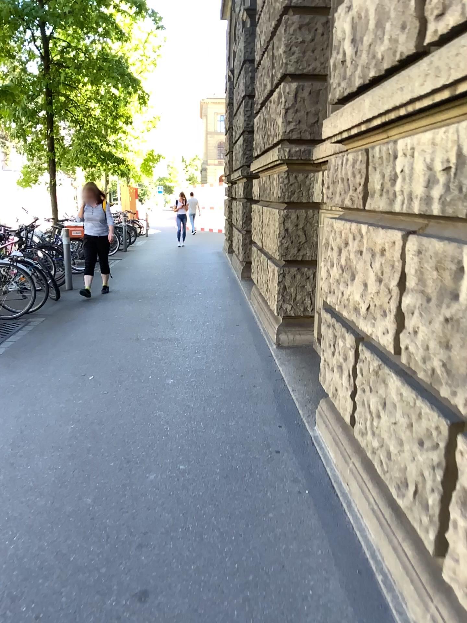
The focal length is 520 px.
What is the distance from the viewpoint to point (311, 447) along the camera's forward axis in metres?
2.92

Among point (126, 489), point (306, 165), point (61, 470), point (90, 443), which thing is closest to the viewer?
point (126, 489)

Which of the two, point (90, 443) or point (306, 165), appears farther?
point (306, 165)

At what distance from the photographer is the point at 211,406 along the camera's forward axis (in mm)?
3527

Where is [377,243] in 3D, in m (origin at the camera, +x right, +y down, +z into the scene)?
(0.56, -0.26, 2.05)

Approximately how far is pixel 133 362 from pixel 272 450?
6.24ft

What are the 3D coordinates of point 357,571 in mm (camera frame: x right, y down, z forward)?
(468, 997, 1974)

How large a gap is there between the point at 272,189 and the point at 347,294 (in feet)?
7.65

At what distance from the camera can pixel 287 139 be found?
428 cm

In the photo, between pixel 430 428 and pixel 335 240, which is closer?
pixel 430 428

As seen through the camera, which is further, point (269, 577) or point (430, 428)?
point (269, 577)

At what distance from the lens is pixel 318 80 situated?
13.2 ft

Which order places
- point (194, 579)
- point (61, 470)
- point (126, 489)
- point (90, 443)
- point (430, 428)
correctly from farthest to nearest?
point (90, 443), point (61, 470), point (126, 489), point (194, 579), point (430, 428)

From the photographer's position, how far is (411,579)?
172 centimetres

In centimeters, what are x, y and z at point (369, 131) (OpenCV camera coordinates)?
(59, -78, 228)

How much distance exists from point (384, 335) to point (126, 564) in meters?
1.33

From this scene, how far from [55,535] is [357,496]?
4.29 feet

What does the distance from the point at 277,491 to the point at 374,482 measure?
0.56m

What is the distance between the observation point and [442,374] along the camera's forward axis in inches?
58.6

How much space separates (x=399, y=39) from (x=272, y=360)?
298cm

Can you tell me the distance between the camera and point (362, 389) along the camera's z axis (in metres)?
2.25

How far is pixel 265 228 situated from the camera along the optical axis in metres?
4.87

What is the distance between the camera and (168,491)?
251 cm
